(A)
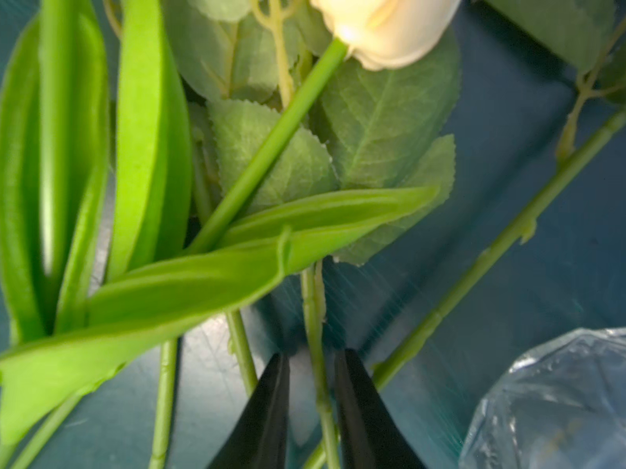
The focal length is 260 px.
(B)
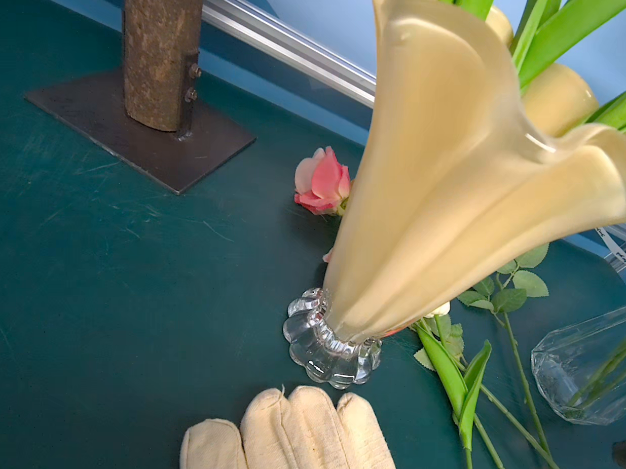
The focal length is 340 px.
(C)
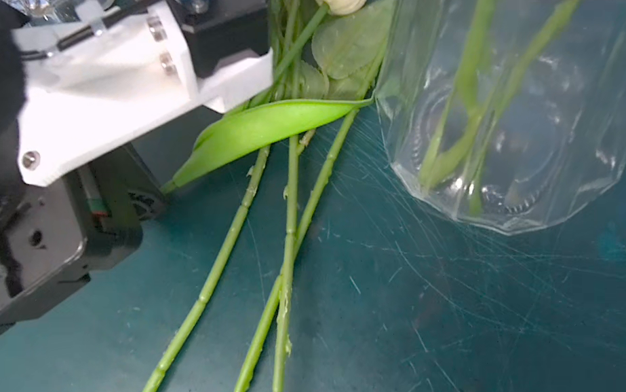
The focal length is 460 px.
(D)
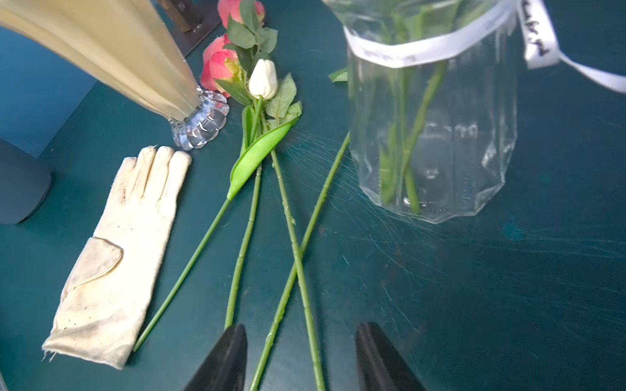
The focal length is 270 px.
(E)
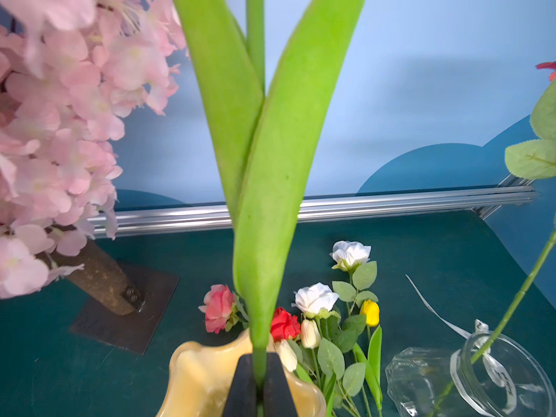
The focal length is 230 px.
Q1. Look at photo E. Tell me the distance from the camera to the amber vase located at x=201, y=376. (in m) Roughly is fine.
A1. 0.19 meters

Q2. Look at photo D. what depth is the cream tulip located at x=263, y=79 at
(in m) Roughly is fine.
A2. 0.32 meters

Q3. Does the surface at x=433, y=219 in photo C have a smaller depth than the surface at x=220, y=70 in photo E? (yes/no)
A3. no

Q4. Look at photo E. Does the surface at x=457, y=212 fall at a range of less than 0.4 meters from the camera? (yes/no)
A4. no

